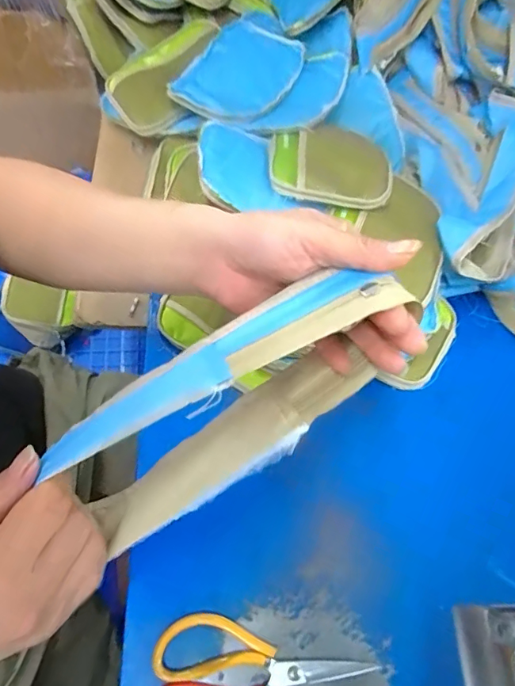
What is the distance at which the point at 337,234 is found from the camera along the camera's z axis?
0.304 metres

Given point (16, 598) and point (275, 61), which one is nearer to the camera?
point (16, 598)

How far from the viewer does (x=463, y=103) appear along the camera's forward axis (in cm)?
70.5

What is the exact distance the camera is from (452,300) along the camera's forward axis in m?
0.606

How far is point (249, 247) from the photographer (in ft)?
1.012

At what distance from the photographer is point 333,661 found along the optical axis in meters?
0.395

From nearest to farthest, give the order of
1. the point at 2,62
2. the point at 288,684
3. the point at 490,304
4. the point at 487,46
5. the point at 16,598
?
the point at 16,598 < the point at 288,684 < the point at 490,304 < the point at 487,46 < the point at 2,62

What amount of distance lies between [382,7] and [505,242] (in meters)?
0.341

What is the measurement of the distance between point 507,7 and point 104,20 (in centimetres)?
54.0

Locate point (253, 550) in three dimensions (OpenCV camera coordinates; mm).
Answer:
(-6, 209, 444)

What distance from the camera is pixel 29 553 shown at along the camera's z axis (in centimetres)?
21.8

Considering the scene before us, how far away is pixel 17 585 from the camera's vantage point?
207 millimetres

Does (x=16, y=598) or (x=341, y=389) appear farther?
(x=341, y=389)

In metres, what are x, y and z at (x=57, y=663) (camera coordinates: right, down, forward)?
(-0.212, 0.340, 0.443)

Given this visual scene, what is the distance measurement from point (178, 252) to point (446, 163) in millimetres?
462

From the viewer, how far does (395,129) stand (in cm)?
65.3

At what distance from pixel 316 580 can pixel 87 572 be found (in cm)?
26.3

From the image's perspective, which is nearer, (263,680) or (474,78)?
(263,680)

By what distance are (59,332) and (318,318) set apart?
0.684 meters

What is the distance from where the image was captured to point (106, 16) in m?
0.740

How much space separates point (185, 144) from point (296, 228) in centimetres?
40.6

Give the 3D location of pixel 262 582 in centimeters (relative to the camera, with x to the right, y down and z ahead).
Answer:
(0.4, 23.4, 42.9)

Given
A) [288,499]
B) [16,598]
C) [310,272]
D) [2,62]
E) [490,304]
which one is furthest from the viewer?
[2,62]
